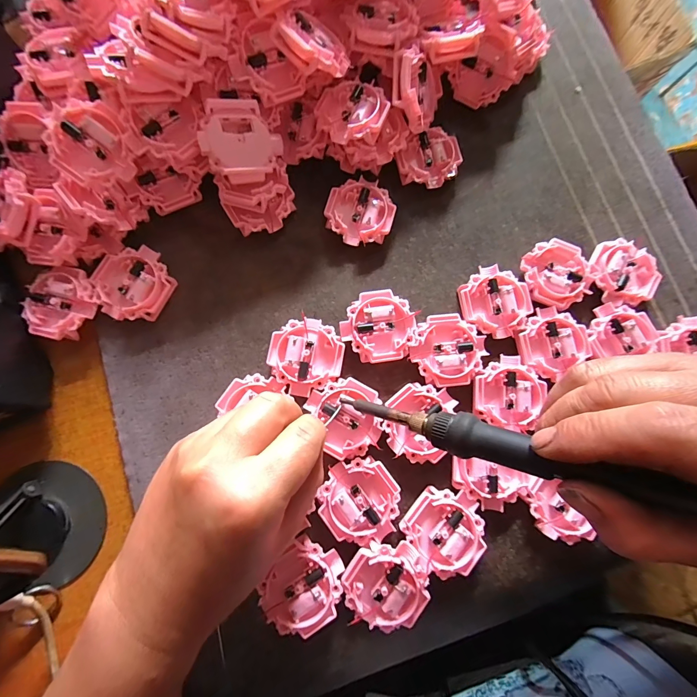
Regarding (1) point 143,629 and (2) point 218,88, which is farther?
(2) point 218,88

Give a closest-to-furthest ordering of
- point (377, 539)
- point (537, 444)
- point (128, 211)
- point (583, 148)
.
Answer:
point (537, 444) → point (377, 539) → point (128, 211) → point (583, 148)

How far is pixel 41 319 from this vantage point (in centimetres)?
24.7

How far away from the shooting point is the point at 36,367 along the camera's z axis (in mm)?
237

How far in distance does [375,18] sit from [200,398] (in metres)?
0.302

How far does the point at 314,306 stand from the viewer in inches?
10.29

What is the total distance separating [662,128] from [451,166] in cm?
131.8

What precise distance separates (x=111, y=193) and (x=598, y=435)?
1.063 ft

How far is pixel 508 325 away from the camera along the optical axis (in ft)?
0.832

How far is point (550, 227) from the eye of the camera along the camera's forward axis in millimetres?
286

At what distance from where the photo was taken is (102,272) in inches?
9.70

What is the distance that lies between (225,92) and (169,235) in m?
0.111

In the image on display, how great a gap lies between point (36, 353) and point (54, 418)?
0.157 ft

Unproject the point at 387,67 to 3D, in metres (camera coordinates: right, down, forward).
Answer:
(0.029, -0.210, 0.254)

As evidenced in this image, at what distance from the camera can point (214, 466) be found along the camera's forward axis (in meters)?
0.149

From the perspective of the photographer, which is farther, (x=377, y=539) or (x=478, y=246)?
(x=478, y=246)

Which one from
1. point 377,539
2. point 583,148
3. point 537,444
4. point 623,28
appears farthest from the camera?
point 623,28

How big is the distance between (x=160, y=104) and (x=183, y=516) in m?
0.255

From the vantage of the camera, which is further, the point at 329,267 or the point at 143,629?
the point at 329,267

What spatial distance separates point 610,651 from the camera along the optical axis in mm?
233

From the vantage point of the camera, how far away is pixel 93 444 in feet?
0.797

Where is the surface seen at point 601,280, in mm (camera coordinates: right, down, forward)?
(196, -53, 264)

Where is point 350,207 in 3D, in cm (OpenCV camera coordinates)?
(0.2, -10.9, 26.3)
